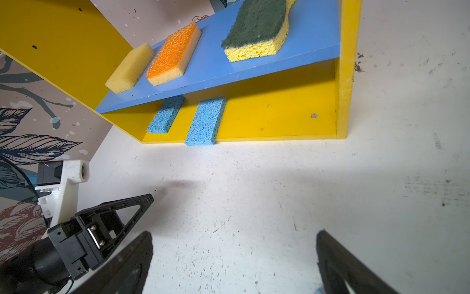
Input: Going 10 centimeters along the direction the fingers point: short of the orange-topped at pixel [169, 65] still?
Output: Yes
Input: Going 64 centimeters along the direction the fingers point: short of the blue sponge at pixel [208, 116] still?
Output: No
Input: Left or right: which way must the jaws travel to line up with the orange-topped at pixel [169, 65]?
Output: left
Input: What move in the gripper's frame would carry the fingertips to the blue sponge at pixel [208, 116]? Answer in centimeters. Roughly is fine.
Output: left by 6; down by 3; forward by 30
